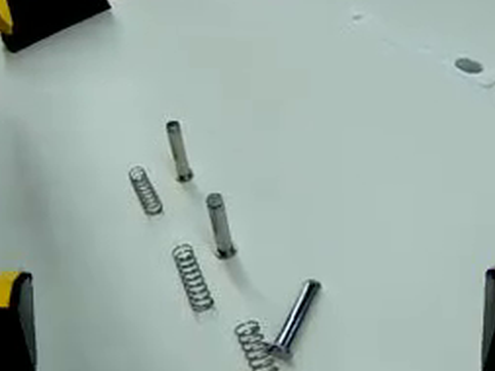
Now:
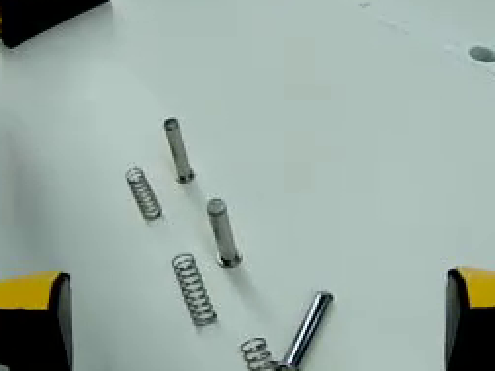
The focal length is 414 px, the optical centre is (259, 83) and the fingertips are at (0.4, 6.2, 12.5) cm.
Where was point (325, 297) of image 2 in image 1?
[314, 286]
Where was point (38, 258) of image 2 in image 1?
[40, 252]
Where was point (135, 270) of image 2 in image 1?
[137, 261]
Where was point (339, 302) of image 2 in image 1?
[328, 290]
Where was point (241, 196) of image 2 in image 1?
[237, 193]
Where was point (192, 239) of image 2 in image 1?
[191, 232]
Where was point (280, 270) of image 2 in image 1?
[274, 260]
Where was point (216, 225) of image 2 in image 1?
[214, 218]
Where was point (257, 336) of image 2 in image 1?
[251, 320]
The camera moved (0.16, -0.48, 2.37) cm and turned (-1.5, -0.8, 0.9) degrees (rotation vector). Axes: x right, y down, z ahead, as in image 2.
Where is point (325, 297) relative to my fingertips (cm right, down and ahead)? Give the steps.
Match in image 1: (314, 286)
Lens distortion: too large to triangulate
Depth by eye ≈ 22.8 cm
Right of the camera ≈ 4.0 cm
Down from the camera ≈ 13.2 cm
Offset = (right, down, depth) - fingertips = (4.0, 13.2, 22.8) - (0.4, 6.2, 12.5) = (3.6, 7.0, 10.3) cm
If I closed now, would that point be between the fingertips? no
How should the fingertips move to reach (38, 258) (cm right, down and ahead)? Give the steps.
Match in image 1: (40, 252)
Lens distortion: too large to triangulate
Depth by eye ≈ 27.0 cm
Right of the camera ≈ -17.4 cm
Down from the camera ≈ 13.8 cm
Offset = (right, down, depth) - fingertips = (-17.4, 13.8, 27.0) - (0.4, 6.2, 12.5) = (-17.8, 7.6, 14.5) cm
If I closed now, would that point be between the fingertips? no
